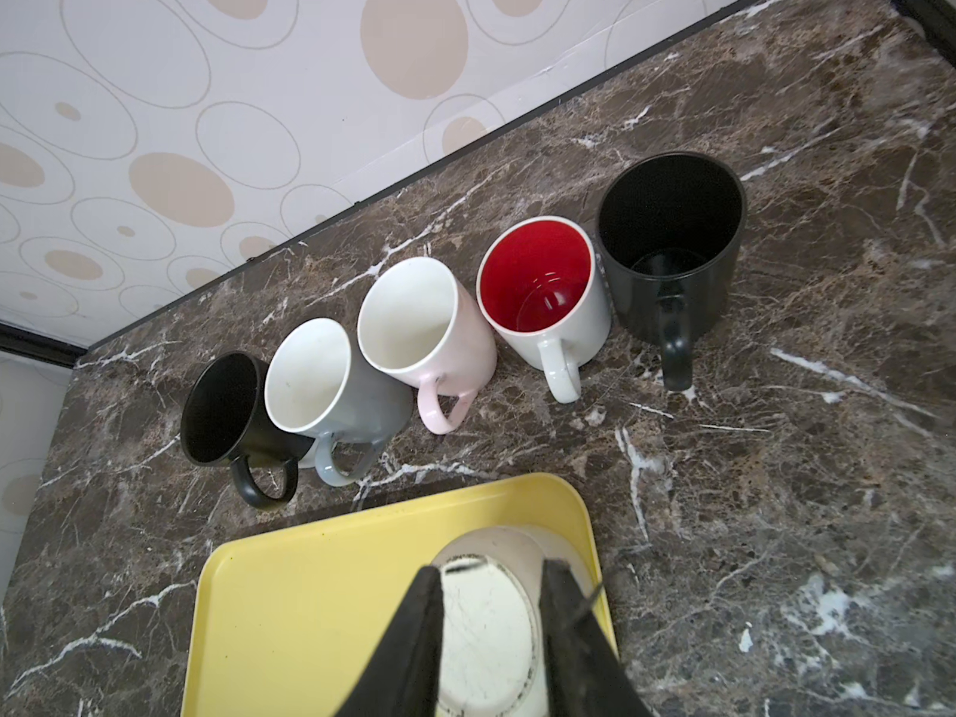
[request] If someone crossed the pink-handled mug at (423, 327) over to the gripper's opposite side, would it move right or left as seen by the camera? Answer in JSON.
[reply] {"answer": "right"}
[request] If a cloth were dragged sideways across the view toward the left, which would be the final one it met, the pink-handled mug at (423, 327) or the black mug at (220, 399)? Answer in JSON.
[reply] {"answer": "the black mug"}
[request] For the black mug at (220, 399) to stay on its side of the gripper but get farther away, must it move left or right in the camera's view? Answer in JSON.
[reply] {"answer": "left"}
